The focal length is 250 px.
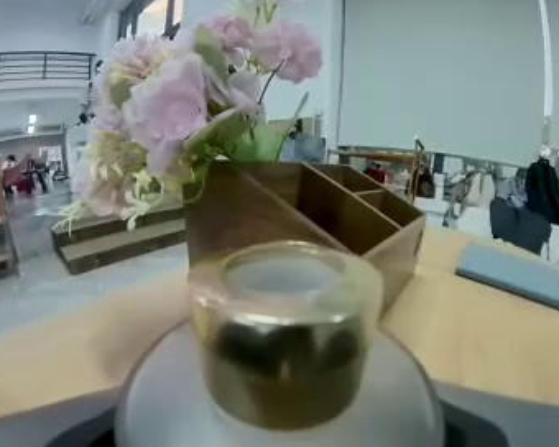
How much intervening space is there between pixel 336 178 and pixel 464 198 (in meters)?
1.745

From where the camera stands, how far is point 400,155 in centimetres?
157.5

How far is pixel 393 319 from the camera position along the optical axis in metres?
0.185

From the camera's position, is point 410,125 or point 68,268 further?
point 410,125

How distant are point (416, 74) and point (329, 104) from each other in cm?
74.7

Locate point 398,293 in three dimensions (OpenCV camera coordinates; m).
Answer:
(0.116, 0.066, 0.221)

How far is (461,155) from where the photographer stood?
65.31 inches

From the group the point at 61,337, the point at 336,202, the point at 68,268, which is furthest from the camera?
the point at 68,268

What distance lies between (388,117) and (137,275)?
2133 mm

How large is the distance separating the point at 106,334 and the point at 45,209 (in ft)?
7.644

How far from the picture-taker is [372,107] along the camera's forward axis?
1.967 metres

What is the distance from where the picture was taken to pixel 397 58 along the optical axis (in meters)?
1.758

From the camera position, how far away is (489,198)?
1421mm

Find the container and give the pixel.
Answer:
(277, 367)

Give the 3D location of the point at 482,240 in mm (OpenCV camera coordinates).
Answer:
(426, 27, 441)

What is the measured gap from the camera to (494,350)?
0.140 meters

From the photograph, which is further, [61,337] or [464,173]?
[464,173]

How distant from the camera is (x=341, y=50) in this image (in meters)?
1.973
